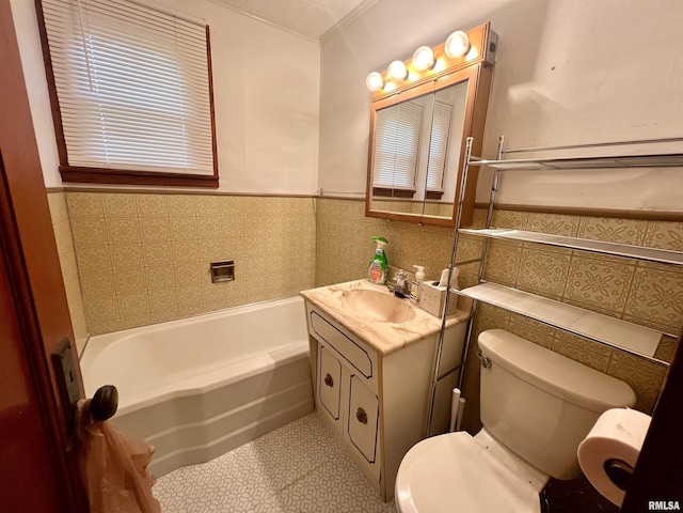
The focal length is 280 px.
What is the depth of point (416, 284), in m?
1.33
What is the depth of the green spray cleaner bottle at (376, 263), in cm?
158.4
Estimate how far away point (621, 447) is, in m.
0.51
